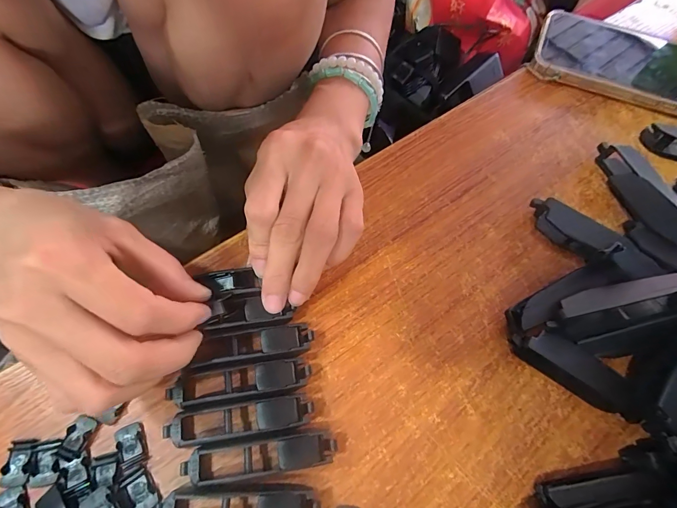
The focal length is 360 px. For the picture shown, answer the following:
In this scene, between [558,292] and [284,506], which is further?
[558,292]

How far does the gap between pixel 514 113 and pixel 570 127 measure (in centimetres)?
4.4

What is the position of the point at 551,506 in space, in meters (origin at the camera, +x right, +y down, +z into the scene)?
(0.101, 0.120, 0.170)

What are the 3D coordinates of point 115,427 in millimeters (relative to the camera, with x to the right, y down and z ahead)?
(-118, 92, 190)

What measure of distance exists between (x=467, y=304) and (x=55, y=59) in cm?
30.8

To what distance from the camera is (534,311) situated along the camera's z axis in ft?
0.674

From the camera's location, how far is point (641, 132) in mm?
275

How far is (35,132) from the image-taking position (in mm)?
247

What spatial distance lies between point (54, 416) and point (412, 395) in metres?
0.194

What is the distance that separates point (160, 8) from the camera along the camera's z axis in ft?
0.690

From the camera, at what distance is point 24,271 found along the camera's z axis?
13.2cm

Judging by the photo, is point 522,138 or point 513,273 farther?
point 522,138

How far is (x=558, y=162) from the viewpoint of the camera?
0.271 m

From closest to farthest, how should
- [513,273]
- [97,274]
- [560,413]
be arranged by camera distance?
[97,274]
[560,413]
[513,273]

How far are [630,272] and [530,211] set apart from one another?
0.227 feet

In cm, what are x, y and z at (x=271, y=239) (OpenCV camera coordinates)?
(-3.6, -0.8, 19.2)

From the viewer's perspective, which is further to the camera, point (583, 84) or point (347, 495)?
point (583, 84)

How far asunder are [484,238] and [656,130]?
0.533 ft

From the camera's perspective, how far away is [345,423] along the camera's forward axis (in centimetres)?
19.4

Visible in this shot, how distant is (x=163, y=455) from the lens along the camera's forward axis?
185 mm

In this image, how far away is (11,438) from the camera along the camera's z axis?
0.604 feet

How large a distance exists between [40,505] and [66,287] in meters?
0.119

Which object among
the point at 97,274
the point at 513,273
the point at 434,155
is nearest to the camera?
the point at 97,274
